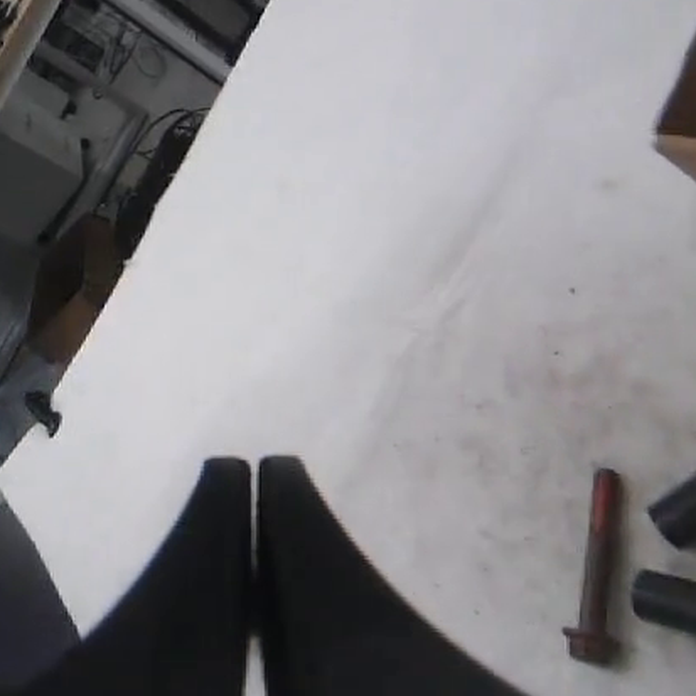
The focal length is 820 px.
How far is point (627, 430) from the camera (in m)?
0.347
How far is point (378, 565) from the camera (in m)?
0.415
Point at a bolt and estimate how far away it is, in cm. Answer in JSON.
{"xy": [592, 565], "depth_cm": 32.7}
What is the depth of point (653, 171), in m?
0.390
